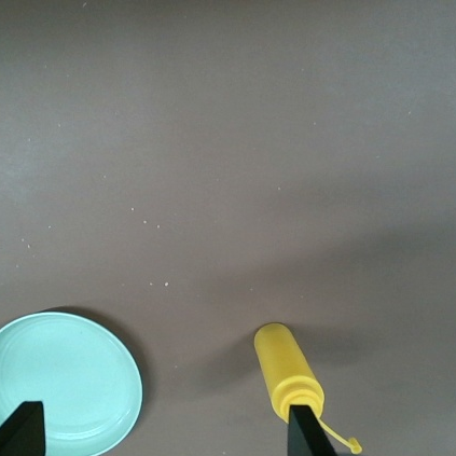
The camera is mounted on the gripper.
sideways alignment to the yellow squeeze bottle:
right by 0.097 metres
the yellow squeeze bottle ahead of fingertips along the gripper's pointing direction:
0.209 metres
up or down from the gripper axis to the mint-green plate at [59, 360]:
down
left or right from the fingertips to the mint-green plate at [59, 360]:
left
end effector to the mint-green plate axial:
0.338 metres
